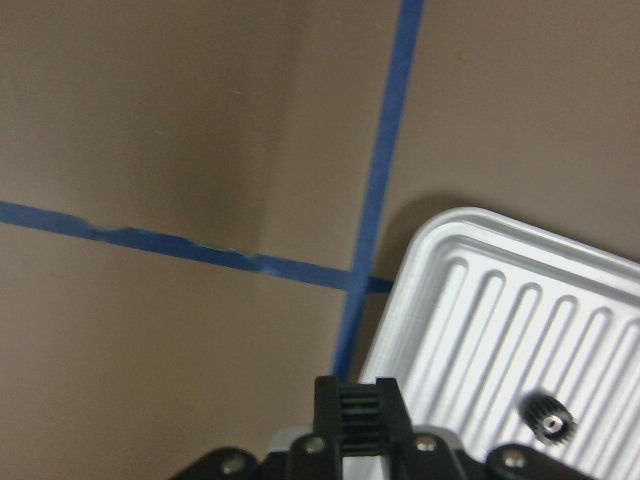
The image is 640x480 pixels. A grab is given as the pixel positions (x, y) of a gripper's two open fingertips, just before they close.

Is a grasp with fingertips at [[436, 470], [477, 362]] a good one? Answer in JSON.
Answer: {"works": false, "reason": "misses"}

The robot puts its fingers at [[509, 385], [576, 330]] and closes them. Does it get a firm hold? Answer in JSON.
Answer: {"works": false, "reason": "misses"}

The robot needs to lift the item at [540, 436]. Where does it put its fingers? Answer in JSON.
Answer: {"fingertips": [[513, 441], [580, 392]]}

